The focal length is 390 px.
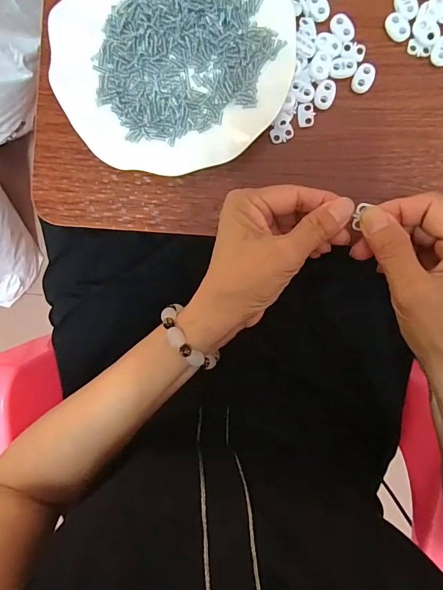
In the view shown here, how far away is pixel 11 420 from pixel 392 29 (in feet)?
1.57

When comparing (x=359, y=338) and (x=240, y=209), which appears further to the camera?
(x=359, y=338)

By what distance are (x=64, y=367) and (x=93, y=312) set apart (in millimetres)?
72

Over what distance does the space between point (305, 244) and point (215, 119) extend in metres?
0.14

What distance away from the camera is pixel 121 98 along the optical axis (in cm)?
30.5

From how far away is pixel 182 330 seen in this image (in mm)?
259

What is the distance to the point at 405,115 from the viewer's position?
30.7 cm

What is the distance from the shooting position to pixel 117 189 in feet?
1.07

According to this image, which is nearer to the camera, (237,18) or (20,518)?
(20,518)

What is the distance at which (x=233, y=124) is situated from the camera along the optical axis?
0.985ft

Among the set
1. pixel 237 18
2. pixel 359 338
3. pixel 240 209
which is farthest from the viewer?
pixel 359 338

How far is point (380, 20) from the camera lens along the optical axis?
29.9 cm

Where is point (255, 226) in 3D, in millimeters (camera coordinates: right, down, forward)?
(22, -45, 250)

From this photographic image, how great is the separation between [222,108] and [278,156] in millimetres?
59

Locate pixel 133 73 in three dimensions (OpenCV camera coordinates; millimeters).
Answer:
(-71, -179, 305)

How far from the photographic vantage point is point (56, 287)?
45.7cm

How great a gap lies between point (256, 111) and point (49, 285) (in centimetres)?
31.2

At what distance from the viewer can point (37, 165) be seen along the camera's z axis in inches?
12.68

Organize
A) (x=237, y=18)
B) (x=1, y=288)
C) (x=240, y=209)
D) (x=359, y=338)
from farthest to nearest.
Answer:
(x=1, y=288) → (x=359, y=338) → (x=237, y=18) → (x=240, y=209)

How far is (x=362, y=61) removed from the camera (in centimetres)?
30.2

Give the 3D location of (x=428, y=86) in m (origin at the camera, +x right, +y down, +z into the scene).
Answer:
(0.165, -0.167, 0.303)

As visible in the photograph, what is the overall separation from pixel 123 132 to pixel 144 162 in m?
0.03
